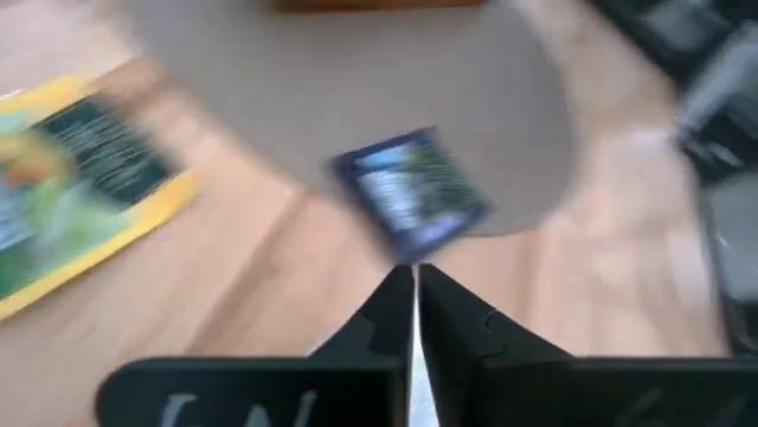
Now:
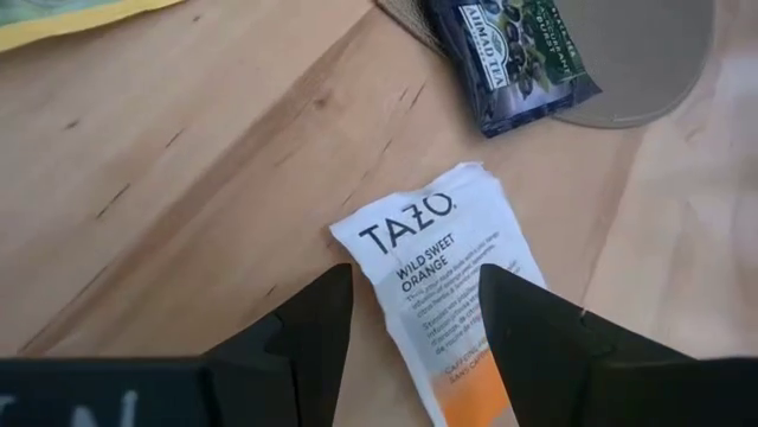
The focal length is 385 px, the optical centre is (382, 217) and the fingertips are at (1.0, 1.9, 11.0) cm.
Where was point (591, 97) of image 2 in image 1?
[490, 214]
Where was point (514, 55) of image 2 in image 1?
[418, 200]
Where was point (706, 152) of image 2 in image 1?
[601, 230]
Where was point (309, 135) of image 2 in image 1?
[266, 302]
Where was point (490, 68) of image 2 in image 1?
[400, 214]
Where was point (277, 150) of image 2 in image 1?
[241, 319]
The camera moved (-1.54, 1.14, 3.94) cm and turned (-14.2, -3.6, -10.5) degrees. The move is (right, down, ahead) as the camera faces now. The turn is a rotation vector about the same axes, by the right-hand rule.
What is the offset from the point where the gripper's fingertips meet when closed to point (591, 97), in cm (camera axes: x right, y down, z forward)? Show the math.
Match in image 1: (490, 214)
Lens distortion: small
Without the rotation = (490, 214) rotated by (14.2, 3.6, 10.5) degrees = (528, 139)
Parallax in x = 528 − 591 = -63 px
Pixels from centre = 528 − 382 = 146 px
Depth = (focal length × move right − pixels from centre × move ahead) ÷ parallax = (385 × (-1.54) − 146 × 3.94) ÷ (-63) = (-592.9 − 575.24) ÷ (-63) = -1168.14 ÷ (-63) = 18.5 cm
Right of the camera = (x − centre x) × depth ÷ focal length = (591 − 382) × 18.5 ÷ 385 = 10.0 cm
Down from the camera = (y − centre y) × depth ÷ focal length = (97 − 217) × 18.5 ÷ 385 = -5.8 cm
Offset = (right, down, depth) − fingertips = (10.0, -5.8, 18.5) − (1.0, 1.9, 11.0) = (9.0, -7.7, 7.5) cm
Between the fingers? no
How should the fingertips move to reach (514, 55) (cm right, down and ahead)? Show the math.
Match in image 1: (418, 200)
Lens distortion: small
Without the rotation = (418, 200) rotated by (14.2, 3.6, 10.5) degrees = (456, 111)
Parallax in x = 456 − 514 = -58 px
Pixels from centre = 456 − 382 = 74 px
Depth = (focal length × move right − pixels from centre × move ahead) ÷ parallax = (385 × (-1.54) − 74 × 3.94) ÷ (-58) = (-592.9 − 291.56) ÷ (-58) = -884.46 ÷ (-58) = 15.2 cm
Right of the camera = (x − centre x) × depth ÷ focal length = (514 − 382) × 15.2 ÷ 385 = 5.2 cm
Down from the camera = (y − centre y) × depth ÷ focal length = (55 − 217) × 15.2 ÷ 385 = -6.4 cm
Offset = (right, down, depth) − fingertips = (5.2, -6.4, 15.2) − (1.0, 1.9, 11.0) = (4.2, -8.3, 4.2) cm
Between the fingers? no
